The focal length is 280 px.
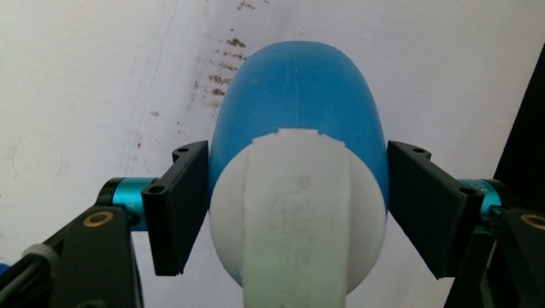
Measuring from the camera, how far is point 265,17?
23.9 centimetres

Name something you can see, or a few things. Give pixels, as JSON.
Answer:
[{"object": "white cap", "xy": [298, 218]}]

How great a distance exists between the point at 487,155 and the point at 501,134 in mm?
21

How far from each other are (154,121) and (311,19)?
16.2cm

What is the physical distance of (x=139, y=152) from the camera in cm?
24.9

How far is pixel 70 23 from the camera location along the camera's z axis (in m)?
0.253

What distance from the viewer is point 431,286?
23.1cm

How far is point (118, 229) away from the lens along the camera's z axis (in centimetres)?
6.4

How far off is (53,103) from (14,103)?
3.8 cm

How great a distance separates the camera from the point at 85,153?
0.253m

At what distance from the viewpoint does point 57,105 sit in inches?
10.03

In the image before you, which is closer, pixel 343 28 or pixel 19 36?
pixel 343 28

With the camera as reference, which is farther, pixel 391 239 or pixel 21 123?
pixel 21 123

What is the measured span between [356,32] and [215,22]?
12.1 cm

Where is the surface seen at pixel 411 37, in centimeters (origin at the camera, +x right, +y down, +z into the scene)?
(11.5, -9.7, 23.0)

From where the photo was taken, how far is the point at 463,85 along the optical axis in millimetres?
227

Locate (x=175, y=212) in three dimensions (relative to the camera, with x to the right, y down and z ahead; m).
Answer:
(-0.027, 0.016, 0.078)
